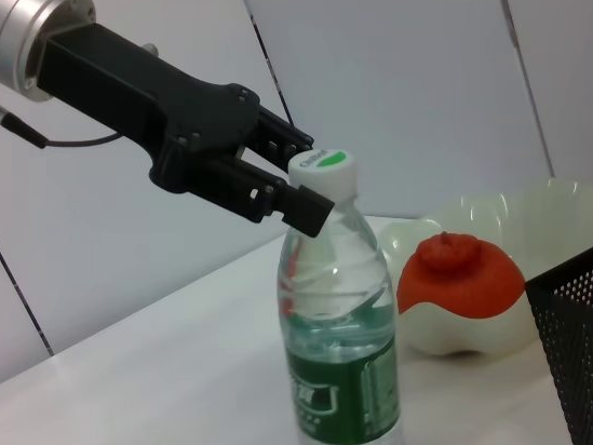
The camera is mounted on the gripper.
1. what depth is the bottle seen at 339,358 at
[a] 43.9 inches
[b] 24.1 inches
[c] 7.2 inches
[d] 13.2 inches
d
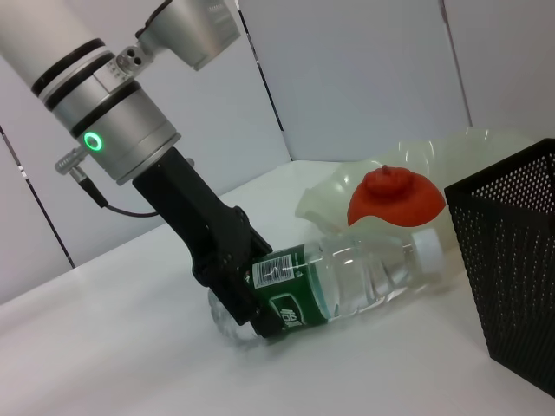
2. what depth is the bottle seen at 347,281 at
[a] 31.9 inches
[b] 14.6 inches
b
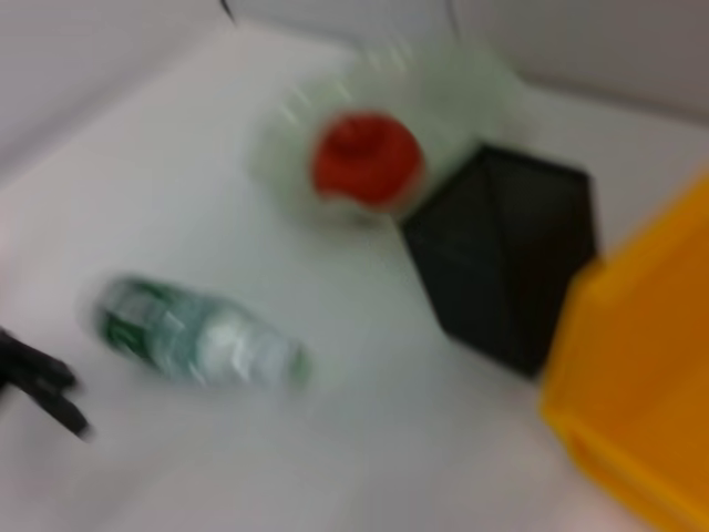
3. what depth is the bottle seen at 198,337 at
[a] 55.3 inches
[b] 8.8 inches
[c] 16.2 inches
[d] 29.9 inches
c
